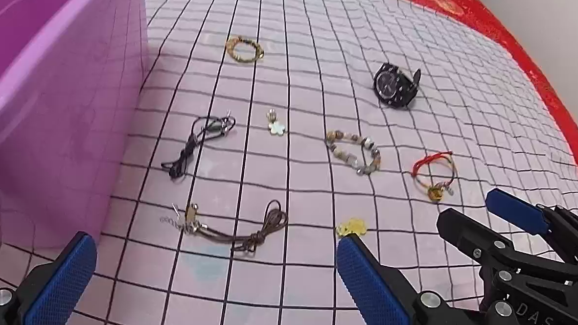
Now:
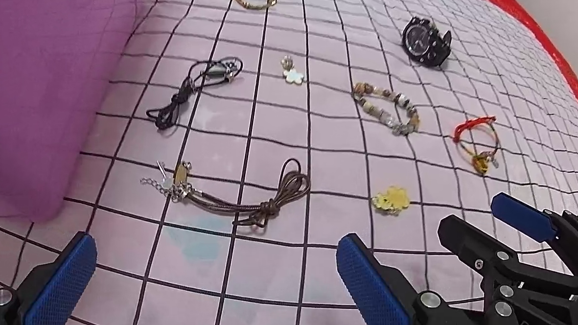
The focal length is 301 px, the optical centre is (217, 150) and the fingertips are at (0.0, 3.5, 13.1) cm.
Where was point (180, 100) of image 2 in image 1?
[187, 153]
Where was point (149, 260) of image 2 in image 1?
[170, 278]
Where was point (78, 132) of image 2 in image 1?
[106, 179]
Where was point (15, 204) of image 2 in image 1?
[56, 234]
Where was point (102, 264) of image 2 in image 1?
[133, 281]
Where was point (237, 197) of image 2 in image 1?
[233, 230]
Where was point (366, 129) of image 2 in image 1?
[334, 172]
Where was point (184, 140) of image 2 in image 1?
[191, 186]
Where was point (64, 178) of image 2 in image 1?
[99, 217]
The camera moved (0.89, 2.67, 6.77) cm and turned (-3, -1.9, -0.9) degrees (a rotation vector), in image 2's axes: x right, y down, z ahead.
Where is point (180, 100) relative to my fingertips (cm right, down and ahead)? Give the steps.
Match in image 1: (187, 153)
Lens distortion: small
Without the rotation = (187, 153) rotated by (3, 1.9, 0.9) degrees = (197, 137)
Shift in y = 137 − 100 = 37 px
Pixels from centre = 137 − 150 = -13 px
Depth = (focal length × move down − pixels from centre × move ahead) ÷ shift = (301 × 2.67 − (-13) × 6.77) ÷ 37 = (803.67 − (-88.01)) ÷ 37 = 891.68 ÷ 37 = 24.1 cm
Right of the camera = (x − centre x) × depth ÷ focal length = (180 − 217) × 24.1 ÷ 301 = -3.0 cm
Down from the camera = (y − centre y) × depth ÷ focal length = (100 − 150) × 24.1 ÷ 301 = -4.0 cm
Offset = (right, down, depth) − fingertips = (-3.0, -4.0, 24.1) − (0.0, 3.5, 13.1) = (-3.0, -7.5, 11.0) cm
Between the fingers? no
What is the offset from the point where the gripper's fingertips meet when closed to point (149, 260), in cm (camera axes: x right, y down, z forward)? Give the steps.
Match in image 1: (170, 278)
Lens distortion: small
Without the rotation = (170, 278) rotated by (3, 1.9, 0.9) degrees = (179, 259)
Shift in x = 179 − 149 = 30 px
Pixels from centre = 179 − 217 = -38 px
Depth = (focal length × move right − pixels from centre × move ahead) ÷ shift = (301 × 0.89 − (-38) × 6.77) ÷ 30 = (267.89 − (-257.26)) ÷ 30 = 525.15 ÷ 30 = 17.5 cm
Right of the camera ≈ -4.3 cm
Down from the camera ≈ 6.8 cm
Offset = (right, down, depth) − fingertips = (-4.3, 6.8, 17.5) − (0.0, 3.5, 13.1) = (-4.3, 3.3, 4.4) cm
Between the fingers? no
